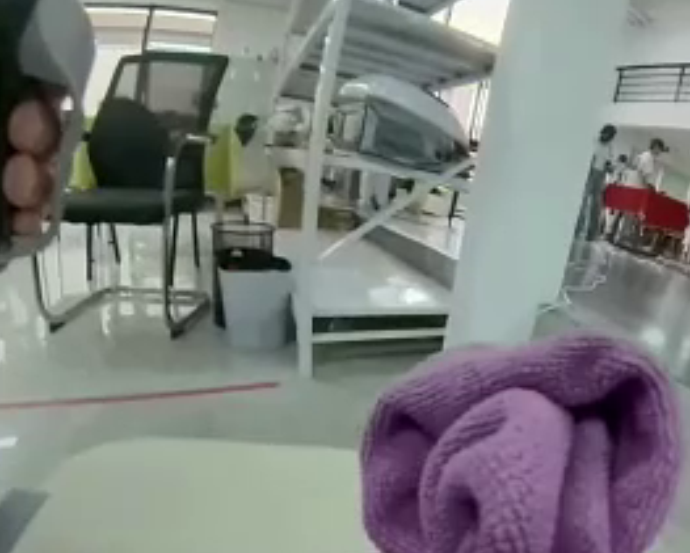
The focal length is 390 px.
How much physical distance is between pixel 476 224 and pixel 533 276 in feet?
0.742

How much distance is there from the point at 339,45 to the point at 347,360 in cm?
90.4

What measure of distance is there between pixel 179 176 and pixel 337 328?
2.843ft

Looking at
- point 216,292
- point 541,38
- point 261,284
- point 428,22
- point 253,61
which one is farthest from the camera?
point 253,61

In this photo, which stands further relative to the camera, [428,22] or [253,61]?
[253,61]

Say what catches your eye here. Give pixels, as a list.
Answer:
- bin lid (184, 514)
- cloth (520, 504)

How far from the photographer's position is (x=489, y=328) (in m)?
1.104

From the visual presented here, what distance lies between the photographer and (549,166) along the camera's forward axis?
0.979 m

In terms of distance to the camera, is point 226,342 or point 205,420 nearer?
point 205,420

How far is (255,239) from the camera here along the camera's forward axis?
1.598 m

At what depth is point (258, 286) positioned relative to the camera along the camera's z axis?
1293mm

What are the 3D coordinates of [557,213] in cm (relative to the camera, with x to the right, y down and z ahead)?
(57.0, -19.8, 100.7)

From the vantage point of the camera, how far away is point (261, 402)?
1.073 metres

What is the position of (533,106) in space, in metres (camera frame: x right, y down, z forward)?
(0.452, -0.468, 0.945)

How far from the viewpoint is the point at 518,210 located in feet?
3.315

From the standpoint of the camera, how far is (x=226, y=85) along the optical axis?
5.544 metres

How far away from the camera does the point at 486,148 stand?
1.071m

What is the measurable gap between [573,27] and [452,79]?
696mm
